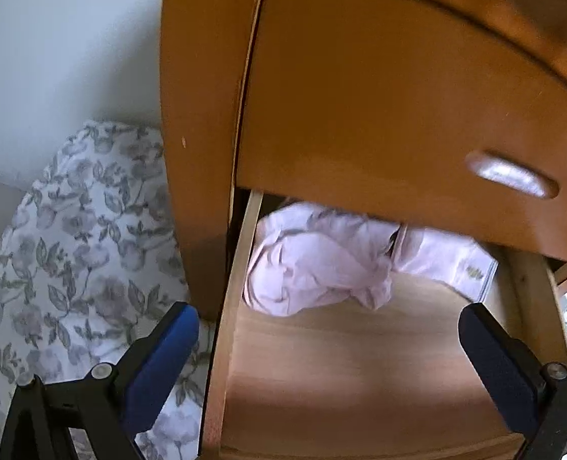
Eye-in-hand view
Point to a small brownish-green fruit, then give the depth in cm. I'd need a view that shows the small brownish-green fruit, and this one doesn't.
Find a floral sheet. Give the pixel, then the depth in cm. (71, 254), 42.8 cm
